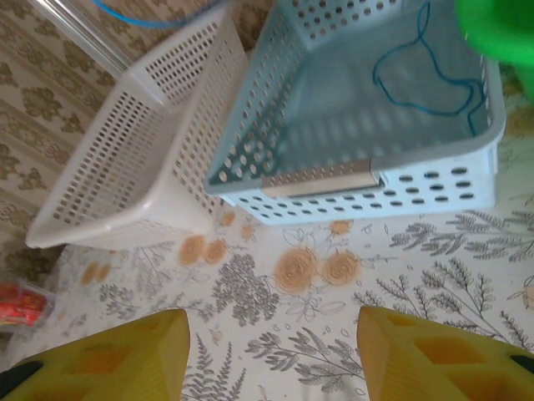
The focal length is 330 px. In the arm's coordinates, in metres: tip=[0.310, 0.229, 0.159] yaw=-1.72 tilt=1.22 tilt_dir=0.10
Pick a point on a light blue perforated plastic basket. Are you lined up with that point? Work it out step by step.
Light blue perforated plastic basket: at (368, 114)
Where the gripper would land if it went straight down: (416, 398)
Gap right in the picture ≈ 0.029 m (as if seen from straight overhead; perspective puts the point's pixel left of the landing spot)
Gap up in the picture ≈ 0.239 m
Picture right, in the arm's axes = (cos(yaw), sin(yaw)) = (cos(-1.72), sin(-1.72)) = (-0.149, -0.989)
Picture up, in the arm's axes = (-sin(yaw), cos(yaw)) = (0.989, -0.149)
Move = gap right × picture right + gap up × picture up = 0.029 × (-0.149, -0.989) + 0.239 × (0.989, -0.149) = (0.232, -0.064) m
Target = tip + move = (0.310, 0.229) + (0.232, -0.064) = (0.542, 0.165) m
Length of the move = √(0.232² + (-0.064)²) = 0.241 m
Lined up (within 0.02 m)? 0.241 ≥ 0.02, so no
